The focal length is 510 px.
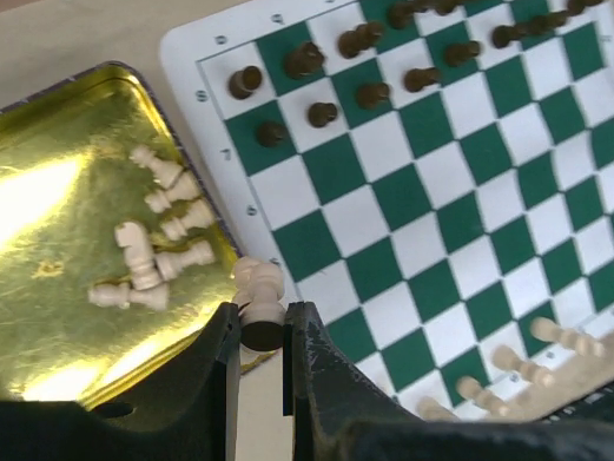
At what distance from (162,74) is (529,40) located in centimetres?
26.2

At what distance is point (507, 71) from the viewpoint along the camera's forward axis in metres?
0.36

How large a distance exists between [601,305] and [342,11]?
1.033ft

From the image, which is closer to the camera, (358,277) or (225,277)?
(225,277)

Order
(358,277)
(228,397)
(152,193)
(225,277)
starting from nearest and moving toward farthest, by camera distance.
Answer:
(228,397), (152,193), (225,277), (358,277)

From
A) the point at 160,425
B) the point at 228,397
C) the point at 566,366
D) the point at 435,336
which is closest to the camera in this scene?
the point at 160,425

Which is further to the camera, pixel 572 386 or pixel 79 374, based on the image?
pixel 572 386

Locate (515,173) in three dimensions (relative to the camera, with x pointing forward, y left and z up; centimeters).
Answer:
(37.4, -15.3, 4.2)

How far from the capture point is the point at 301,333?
0.12 meters

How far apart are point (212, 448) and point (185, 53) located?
0.851 ft

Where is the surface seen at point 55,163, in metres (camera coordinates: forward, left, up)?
(0.272, 0.137, 0.036)

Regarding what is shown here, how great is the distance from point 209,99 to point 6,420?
28.2cm

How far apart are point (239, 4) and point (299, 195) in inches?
4.71

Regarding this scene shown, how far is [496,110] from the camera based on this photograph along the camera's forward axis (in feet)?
1.19

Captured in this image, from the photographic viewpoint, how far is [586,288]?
41.1 cm

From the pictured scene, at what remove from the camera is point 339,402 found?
80 mm

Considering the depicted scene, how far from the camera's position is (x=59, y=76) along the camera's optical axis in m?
0.27

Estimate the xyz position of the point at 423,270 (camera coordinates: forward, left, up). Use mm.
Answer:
(358, -82, -28)

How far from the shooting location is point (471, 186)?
1.190 feet

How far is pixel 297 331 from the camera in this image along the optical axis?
0.12 m

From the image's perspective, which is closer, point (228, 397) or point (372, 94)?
point (228, 397)

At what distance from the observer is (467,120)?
35.6cm

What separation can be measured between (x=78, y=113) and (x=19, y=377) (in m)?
0.15
